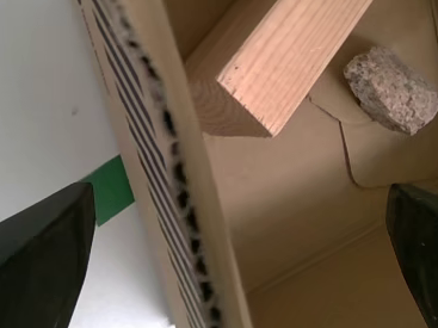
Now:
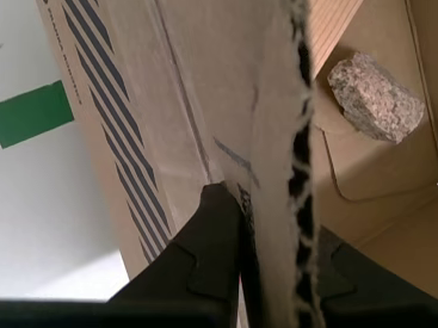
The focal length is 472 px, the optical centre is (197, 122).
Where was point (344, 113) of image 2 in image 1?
[360, 105]
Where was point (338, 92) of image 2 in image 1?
[353, 85]
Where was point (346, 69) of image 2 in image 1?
[361, 64]
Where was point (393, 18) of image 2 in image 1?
[414, 12]
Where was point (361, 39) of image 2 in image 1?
[381, 33]
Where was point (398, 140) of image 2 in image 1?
[412, 131]
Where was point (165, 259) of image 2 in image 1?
on the gripper
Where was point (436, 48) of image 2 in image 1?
out of view
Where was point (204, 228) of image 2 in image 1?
on the gripper
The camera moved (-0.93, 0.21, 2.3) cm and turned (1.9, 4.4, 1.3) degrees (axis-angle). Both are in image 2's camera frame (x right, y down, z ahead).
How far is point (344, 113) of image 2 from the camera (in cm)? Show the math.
In image 1: (360, 105)
Lens distortion: small
Without the rotation = (360, 105) rotated by (-1.9, -4.4, -1.3) degrees = (320, 118)
Shift in x = 320 - 344 = -24 px
Pixels from centre = 320 - 197 = 123 px
Depth = (focal length × move right - pixels from centre × move ahead) / shift = (472 × (-0.93) - 123 × 2.3) / (-24) = (-438.96 - 282.9) / (-24) = -721.86 / (-24) = 30.1 cm
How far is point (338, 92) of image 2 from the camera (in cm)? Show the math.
In image 1: (353, 85)
Lens distortion: small
Without the rotation = (353, 85) rotated by (-1.9, -4.4, -1.3) degrees = (313, 98)
Shift in x = 313 - 338 = -25 px
Pixels from centre = 313 - 197 = 116 px
Depth = (focal length × move right - pixels from centre × move ahead) / shift = (472 × (-0.93) - 116 × 2.3) / (-25) = (-438.96 - 266.8) / (-25) = -705.76 / (-25) = 28.2 cm
